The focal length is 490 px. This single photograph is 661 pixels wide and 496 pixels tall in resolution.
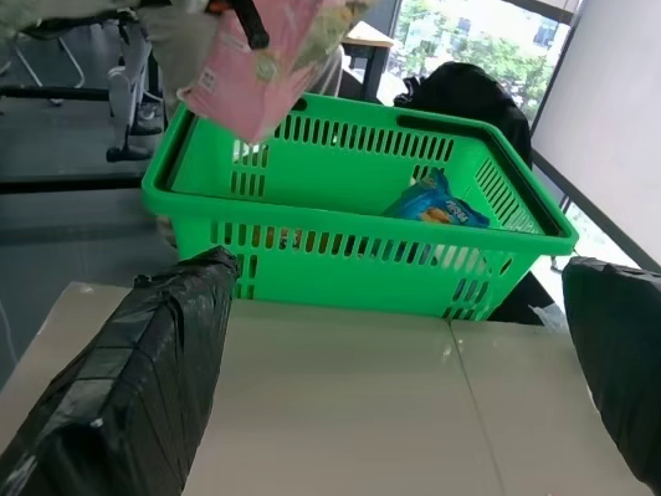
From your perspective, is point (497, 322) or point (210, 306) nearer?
point (210, 306)

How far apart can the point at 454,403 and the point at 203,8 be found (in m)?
0.375

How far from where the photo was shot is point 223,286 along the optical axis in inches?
3.75

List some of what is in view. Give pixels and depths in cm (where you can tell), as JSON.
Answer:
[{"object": "dark bag", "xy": [466, 100]}, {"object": "pink packet", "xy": [268, 49], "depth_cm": 34.5}, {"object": "green basket", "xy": [367, 249], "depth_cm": 45.9}]

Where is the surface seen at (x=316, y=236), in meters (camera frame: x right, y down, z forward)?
(-0.012, -0.010, 0.441)

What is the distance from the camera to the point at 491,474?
0.390m

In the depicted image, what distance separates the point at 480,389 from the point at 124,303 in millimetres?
441

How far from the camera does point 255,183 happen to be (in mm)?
695

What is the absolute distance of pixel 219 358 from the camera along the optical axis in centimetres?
9.4

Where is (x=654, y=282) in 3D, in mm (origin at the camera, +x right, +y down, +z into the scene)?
(51, 6, 76)

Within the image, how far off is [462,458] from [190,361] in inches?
14.97

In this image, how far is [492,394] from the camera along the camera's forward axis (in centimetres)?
45.8

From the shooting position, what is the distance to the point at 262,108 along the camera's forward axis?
1.241 ft

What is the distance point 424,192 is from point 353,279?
0.670 ft

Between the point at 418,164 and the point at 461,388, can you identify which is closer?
the point at 461,388

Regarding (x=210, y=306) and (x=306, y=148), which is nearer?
(x=210, y=306)

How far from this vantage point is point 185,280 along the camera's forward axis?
0.081 m

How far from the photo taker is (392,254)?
46.1cm
